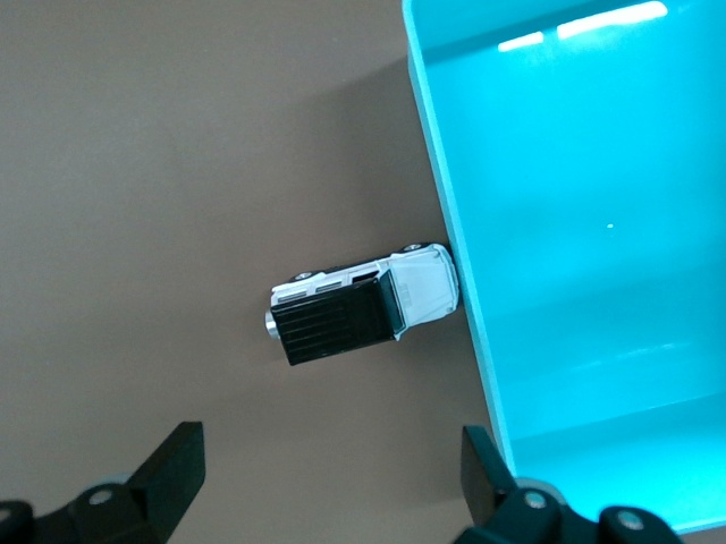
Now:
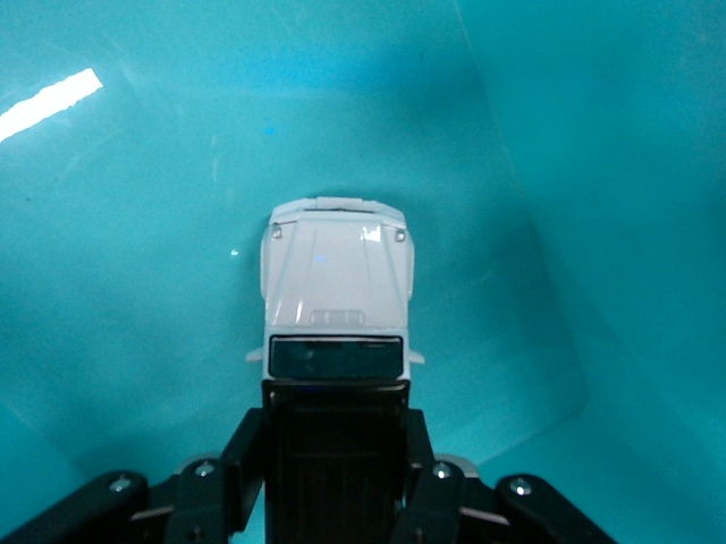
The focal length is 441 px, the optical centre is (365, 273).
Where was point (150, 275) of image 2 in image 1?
[564, 225]
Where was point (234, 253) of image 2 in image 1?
[610, 223]
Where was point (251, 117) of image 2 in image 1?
[647, 155]
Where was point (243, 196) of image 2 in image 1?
[627, 194]
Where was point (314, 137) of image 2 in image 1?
[674, 172]
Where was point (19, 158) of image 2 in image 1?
[533, 151]
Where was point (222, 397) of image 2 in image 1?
[568, 305]
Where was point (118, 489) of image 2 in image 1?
on the gripper
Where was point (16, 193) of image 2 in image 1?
[523, 167]
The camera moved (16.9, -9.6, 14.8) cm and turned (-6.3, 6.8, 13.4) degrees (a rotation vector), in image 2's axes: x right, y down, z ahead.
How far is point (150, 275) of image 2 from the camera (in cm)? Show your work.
In image 1: (564, 225)
Lens distortion: small
Corrected for the turn = (564, 225) rotated by (6.3, -6.8, -13.4) degrees = (487, 140)
Shift in x = 487 − 150 = 337 px
Pixels from centre = 487 − 365 = 122 px
Depth = (focal length × move right − pixels from centre × move ahead) / shift = (441 × 16.9 − 122 × 14.8) / 337 = (7452.9 − 1805.6) / 337 = 5647.3 / 337 = 16.8 cm
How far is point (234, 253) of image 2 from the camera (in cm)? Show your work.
In image 1: (610, 223)
Lens distortion: small
Corrected for the turn = (610, 223) rotated by (6.3, -6.8, -13.4) degrees = (528, 129)
Shift in x = 528 − 234 = 294 px
Pixels from centre = 528 − 365 = 163 px
Depth = (focal length × move right − pixels from centre × move ahead) / shift = (441 × 16.9 − 163 × 14.8) / 294 = (7452.9 − 2412.4) / 294 = 5040.5 / 294 = 17.1 cm
